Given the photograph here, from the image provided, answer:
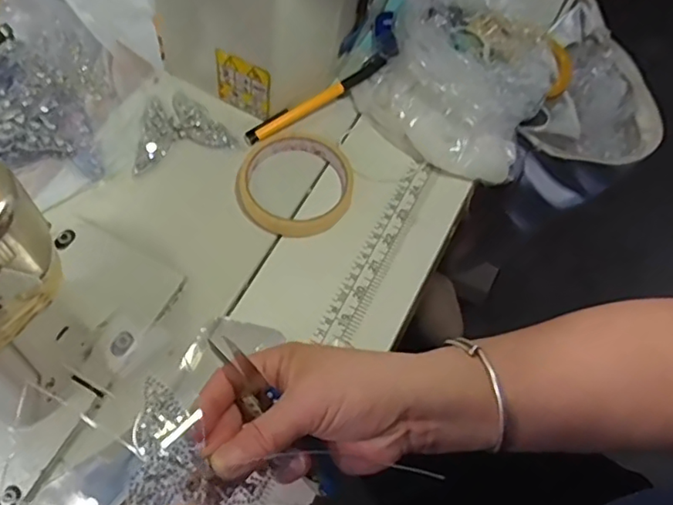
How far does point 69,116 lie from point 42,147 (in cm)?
3.3

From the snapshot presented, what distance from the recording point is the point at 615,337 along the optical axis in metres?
0.356

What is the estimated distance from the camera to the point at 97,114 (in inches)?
19.08

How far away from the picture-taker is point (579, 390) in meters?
0.337

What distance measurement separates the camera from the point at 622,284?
1.703 metres

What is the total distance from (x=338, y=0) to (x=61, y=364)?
1.087 ft

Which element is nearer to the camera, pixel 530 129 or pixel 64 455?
pixel 64 455

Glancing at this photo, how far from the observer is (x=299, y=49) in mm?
464

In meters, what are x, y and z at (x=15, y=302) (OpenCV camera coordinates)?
(-0.157, 0.024, 0.285)

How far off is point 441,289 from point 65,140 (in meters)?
0.430

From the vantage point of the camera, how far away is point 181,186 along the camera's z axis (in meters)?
0.487

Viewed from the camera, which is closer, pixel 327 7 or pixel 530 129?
pixel 327 7

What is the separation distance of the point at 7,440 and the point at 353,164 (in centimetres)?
31.9

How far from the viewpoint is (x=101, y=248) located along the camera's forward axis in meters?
0.442

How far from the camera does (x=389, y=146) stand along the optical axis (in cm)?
51.0

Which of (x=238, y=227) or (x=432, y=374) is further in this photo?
(x=238, y=227)

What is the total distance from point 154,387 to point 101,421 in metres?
0.112

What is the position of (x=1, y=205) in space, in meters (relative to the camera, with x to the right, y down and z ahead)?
(-0.150, -0.021, 0.261)

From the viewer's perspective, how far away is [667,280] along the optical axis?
1.610 meters

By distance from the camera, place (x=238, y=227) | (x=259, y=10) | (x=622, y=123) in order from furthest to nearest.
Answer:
(x=622, y=123) → (x=238, y=227) → (x=259, y=10)

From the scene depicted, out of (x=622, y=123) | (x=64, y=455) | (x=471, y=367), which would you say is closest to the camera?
(x=471, y=367)

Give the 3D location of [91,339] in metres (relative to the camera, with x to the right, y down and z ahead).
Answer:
(-0.159, 0.056, 0.380)

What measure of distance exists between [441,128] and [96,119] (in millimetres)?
280
